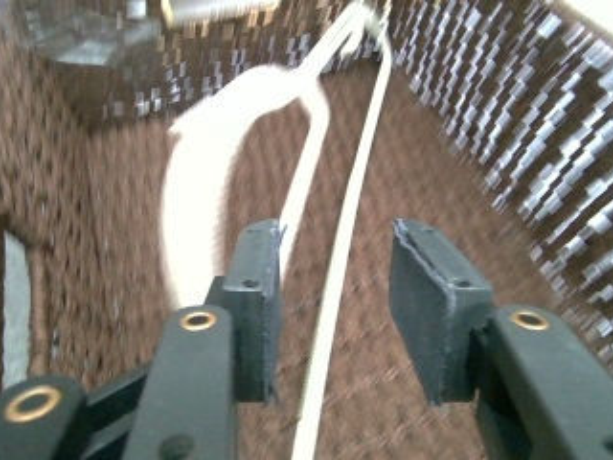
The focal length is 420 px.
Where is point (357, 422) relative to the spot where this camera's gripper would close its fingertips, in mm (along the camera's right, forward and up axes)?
(18, 93, -89)

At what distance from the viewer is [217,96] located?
12.37 inches

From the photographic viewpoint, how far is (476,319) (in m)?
0.075

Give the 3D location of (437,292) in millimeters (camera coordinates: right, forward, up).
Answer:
(24, 78, -12)

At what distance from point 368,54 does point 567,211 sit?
196 millimetres

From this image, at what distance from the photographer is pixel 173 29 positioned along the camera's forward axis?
26.5cm

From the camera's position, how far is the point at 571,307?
232 millimetres

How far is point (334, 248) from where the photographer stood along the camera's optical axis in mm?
255

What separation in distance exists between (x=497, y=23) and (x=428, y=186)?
0.101 metres

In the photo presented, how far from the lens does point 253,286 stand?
0.076 m

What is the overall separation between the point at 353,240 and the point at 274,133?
10.3 centimetres

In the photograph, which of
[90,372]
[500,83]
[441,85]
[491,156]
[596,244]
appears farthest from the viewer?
[441,85]

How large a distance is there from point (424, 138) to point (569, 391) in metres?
0.268

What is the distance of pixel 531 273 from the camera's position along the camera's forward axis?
246 mm

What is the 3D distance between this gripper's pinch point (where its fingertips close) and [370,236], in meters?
0.151

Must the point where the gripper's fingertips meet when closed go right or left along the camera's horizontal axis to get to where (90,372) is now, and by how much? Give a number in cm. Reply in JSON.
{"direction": "left", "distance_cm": 10.6}

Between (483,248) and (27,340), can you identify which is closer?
(27,340)

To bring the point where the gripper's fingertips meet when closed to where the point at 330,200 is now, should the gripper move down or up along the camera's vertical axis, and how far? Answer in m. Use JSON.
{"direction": "up", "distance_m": 0.026}

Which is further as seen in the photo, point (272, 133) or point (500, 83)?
point (272, 133)

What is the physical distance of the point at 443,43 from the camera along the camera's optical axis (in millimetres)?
278

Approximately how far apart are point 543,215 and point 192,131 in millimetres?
235

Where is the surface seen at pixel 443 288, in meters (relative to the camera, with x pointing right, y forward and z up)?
(0.025, 0.076, -0.011)

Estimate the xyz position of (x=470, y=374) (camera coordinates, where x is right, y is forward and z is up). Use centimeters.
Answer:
(3.0, 7.8, -2.7)

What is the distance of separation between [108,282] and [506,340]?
0.747 ft

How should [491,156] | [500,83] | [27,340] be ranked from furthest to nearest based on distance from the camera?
[491,156] → [500,83] → [27,340]

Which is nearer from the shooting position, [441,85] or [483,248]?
[483,248]

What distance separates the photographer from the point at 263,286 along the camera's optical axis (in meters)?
0.076
